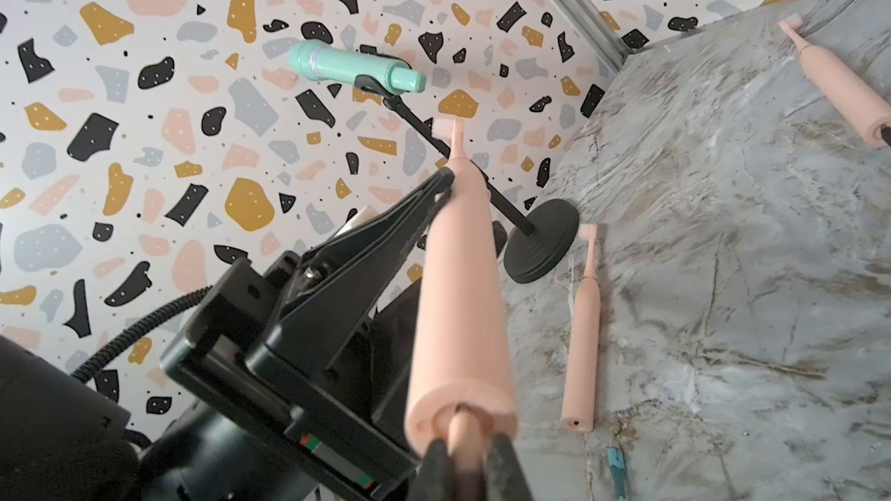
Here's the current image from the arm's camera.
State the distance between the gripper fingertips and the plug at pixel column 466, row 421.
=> 8 millimetres
